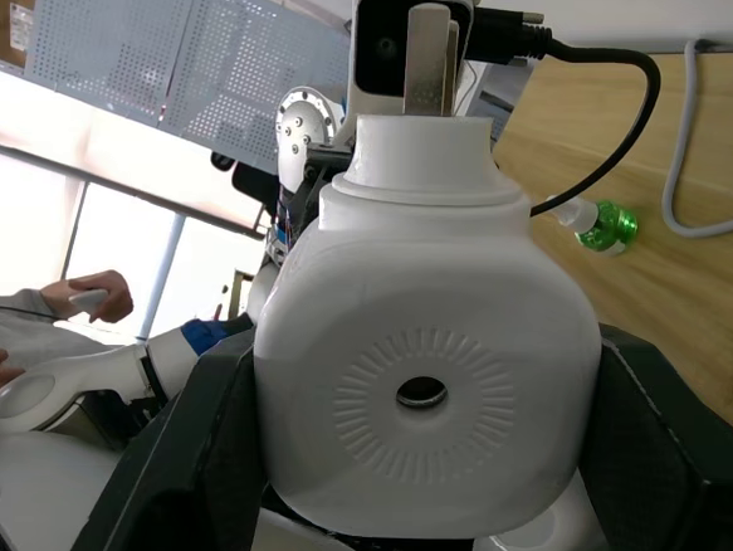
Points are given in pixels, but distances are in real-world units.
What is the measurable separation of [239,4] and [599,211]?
116.9 cm

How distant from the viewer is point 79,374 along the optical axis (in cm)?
31.5

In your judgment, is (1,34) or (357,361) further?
(1,34)

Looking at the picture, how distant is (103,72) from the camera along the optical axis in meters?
1.24

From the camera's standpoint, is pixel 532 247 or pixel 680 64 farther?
pixel 680 64

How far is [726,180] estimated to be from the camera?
0.36 m

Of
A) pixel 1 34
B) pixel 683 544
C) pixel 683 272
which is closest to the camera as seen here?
pixel 683 544

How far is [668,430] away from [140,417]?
341mm

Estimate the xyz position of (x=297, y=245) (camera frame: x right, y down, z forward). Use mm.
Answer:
(-12, -5, 86)

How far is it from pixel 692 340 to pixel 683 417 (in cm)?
36.4

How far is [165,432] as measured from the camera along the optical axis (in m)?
0.07

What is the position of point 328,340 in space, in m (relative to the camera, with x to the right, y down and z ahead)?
(-0.006, 0.010, 0.075)

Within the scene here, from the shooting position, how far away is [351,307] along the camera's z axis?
0.07 metres

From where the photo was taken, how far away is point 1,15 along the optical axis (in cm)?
114.5

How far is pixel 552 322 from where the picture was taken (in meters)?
0.07

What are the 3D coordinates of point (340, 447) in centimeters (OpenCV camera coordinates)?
(-0.4, 2.9, 8.2)

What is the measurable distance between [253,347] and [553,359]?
48mm

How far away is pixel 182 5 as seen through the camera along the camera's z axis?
1221mm

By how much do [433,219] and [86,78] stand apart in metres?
1.44

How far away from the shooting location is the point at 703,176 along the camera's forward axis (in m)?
0.38

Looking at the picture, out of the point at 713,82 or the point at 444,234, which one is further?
the point at 713,82

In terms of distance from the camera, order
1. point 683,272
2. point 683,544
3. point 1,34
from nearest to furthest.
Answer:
point 683,544, point 683,272, point 1,34
